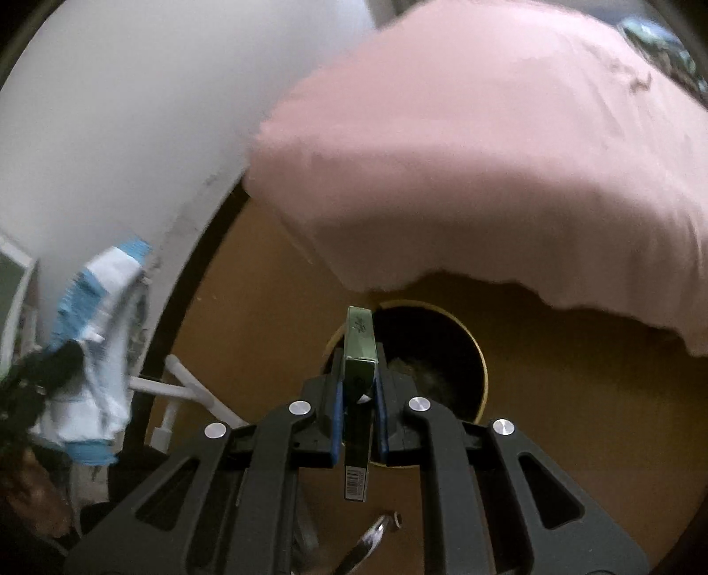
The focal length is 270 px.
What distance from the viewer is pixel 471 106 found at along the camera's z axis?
29.3cm

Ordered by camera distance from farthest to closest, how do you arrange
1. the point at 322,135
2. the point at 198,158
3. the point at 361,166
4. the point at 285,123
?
the point at 198,158, the point at 285,123, the point at 322,135, the point at 361,166

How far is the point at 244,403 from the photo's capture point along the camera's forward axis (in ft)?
2.189

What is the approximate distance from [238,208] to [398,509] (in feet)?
3.724

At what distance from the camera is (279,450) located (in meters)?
0.060

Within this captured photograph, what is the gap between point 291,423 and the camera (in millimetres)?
72

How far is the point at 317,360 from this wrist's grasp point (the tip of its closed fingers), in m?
0.556

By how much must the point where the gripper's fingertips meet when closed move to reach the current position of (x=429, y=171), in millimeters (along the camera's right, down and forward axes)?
(77, -157, 131)

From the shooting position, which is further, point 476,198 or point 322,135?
point 322,135

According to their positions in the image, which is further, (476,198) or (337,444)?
(476,198)

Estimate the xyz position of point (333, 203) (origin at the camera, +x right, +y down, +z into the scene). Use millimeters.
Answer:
(-26, -103, 326)

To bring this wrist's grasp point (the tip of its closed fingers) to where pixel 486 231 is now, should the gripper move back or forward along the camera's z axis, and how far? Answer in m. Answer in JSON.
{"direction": "forward", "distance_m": 0.136}

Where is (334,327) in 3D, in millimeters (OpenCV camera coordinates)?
(-49, 102, 676)

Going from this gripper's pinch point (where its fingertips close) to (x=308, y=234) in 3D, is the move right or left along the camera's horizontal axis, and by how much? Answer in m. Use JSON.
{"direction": "left", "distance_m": 0.068}

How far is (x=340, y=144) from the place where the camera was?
323 millimetres

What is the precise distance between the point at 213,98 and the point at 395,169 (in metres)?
0.895

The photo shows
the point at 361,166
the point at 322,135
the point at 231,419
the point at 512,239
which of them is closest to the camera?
the point at 512,239

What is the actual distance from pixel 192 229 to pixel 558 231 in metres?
1.034

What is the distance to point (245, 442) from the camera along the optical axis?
0.221 feet

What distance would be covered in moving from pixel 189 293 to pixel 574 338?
1.201 metres

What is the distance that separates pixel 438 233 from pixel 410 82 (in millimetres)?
289

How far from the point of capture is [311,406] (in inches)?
3.25

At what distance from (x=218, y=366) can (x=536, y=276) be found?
0.834 meters

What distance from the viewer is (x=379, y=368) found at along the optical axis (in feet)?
0.347

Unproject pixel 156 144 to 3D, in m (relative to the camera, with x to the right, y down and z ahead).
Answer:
(-0.631, -0.456, 0.608)

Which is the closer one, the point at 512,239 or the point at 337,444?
the point at 337,444

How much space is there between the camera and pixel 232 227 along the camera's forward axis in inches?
37.46
